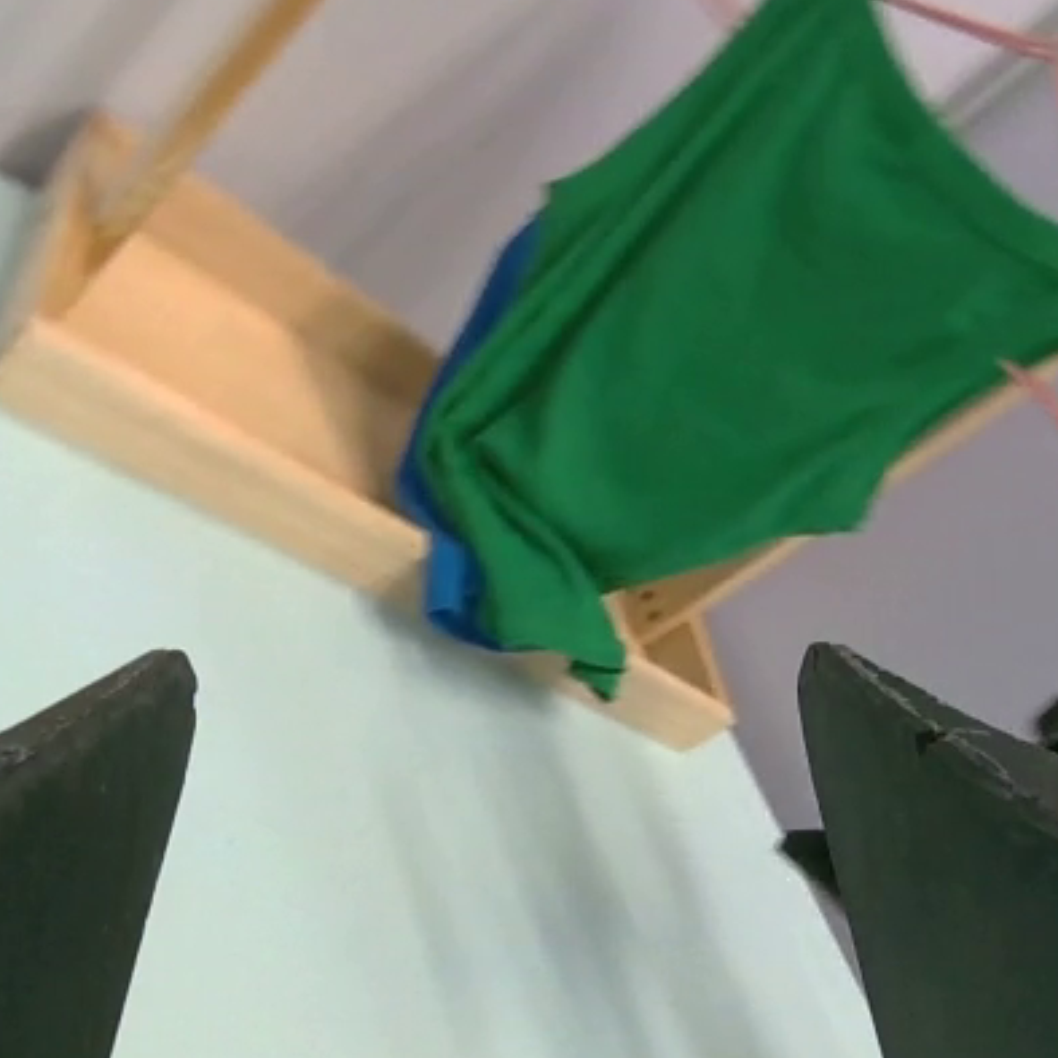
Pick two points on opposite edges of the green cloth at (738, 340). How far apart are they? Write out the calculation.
Physical size ≈ 35.2 cm
Edges: (487, 570), (958, 141)
Size in pixels = √((958 - 487)² + (570 - 141)²) = 637 px
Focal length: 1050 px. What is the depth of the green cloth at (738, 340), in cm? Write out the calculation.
Depth = focal length × physical size / size in pixels = 1050 × 35.2 / 637 = 58.0 cm
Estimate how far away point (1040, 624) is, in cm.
83.6
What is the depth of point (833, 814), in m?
0.135
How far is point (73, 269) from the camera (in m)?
0.542
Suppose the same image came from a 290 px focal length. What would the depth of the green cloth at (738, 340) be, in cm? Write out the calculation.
Depth = focal length × physical size / size in pixels = 290 × 35.2 / 637 = 16.0 cm
